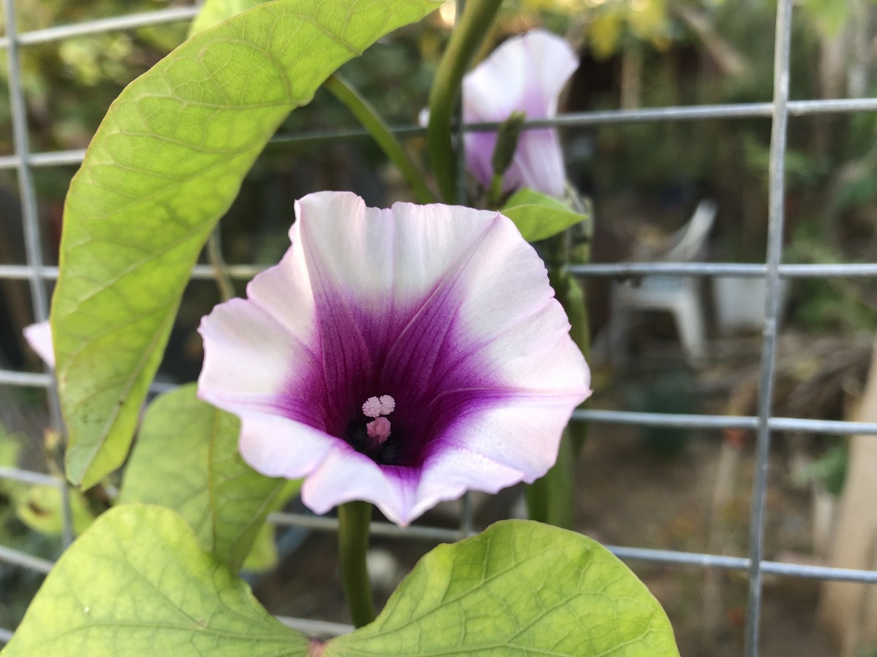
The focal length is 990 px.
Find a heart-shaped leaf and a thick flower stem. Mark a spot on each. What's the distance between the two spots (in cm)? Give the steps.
Heart-shaped leaf: pixel (202, 474), depth ~ 17.7 cm
Thick flower stem: pixel (381, 136), depth ~ 16.7 cm
Offset in the image plane ~ 6.8 cm
Depth offset = 17.7 - 16.7 = 1.0 cm
Total distance = sqrt(offset in the image plane**2 + depth offset**2) = sqrt(6.8**2 + 1.0**2) = 6.9 cm
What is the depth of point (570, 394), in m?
0.129
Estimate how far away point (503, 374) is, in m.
0.137
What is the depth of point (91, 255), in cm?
15.2
